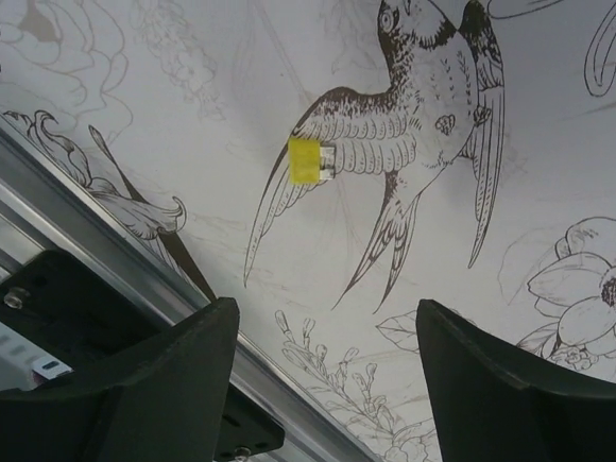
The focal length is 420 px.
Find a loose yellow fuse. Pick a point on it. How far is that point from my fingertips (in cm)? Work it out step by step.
Where the fingertips would meet: pixel (313, 306), depth ≈ 15.0 cm
Loose yellow fuse: pixel (310, 161), depth ≈ 16.7 cm
Ahead = object depth - fingertip depth = 16.7 - 15.0 = 1.7 cm
Right of the fingertips ≈ -0.2 cm
Down from the fingertips ≈ -5.6 cm
Straight-line distance = √(ahead² + right² + down²) = √(1.7² + (-0.2)² + (-5.6)²) = 5.9 cm
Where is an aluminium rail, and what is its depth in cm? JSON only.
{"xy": [87, 227], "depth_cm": 20.7}
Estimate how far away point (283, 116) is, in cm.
16.1
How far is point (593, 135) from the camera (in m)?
0.154
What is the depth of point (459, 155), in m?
0.164
